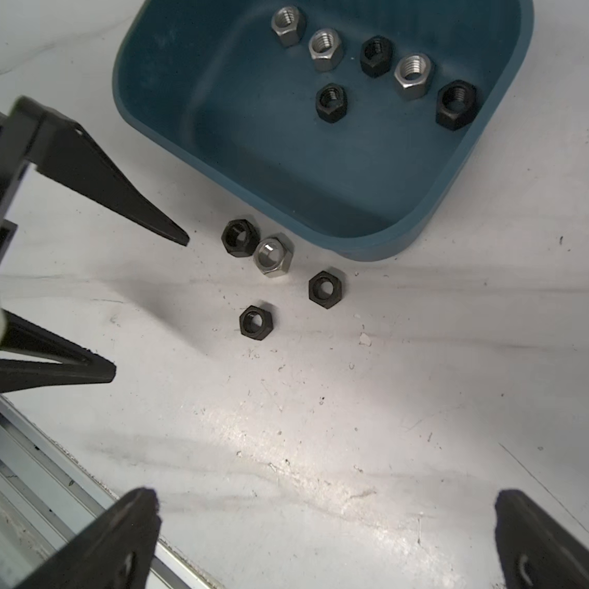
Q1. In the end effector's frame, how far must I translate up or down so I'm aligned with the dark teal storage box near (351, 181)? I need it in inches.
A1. Move 2.1 inches up.

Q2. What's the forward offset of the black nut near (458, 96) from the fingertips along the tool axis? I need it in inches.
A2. Something like 8.0 inches.

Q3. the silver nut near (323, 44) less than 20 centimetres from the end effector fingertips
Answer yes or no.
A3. no

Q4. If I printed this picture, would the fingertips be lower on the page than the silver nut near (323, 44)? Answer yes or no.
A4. Yes.

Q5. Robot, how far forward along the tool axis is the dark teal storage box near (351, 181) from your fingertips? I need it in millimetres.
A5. That'd be 202 millimetres.

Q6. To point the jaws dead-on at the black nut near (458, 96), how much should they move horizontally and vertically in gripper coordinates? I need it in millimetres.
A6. Move the gripper 86 millimetres right and 103 millimetres up.

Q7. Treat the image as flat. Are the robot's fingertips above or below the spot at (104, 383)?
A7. In the image, the robot's fingertips are below the spot at (104, 383).

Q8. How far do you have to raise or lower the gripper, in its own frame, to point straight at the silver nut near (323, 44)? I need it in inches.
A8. The gripper should go 5.5 inches up.

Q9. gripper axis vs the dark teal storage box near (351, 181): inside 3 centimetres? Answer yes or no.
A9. no

